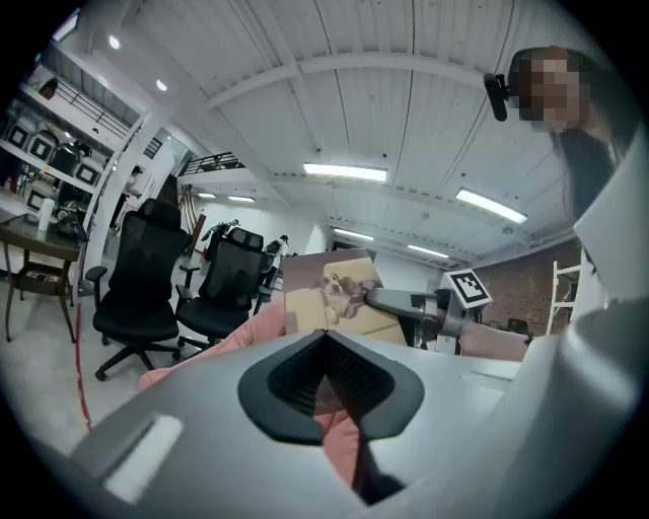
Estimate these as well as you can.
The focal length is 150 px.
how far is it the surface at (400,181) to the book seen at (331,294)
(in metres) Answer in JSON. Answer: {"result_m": 2.978}
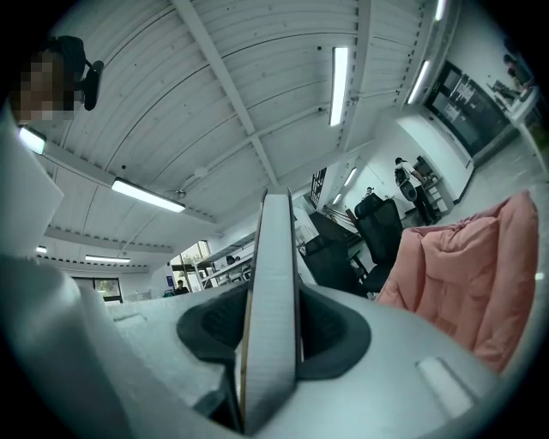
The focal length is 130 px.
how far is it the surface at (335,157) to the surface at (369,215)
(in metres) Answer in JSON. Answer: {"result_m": 2.652}
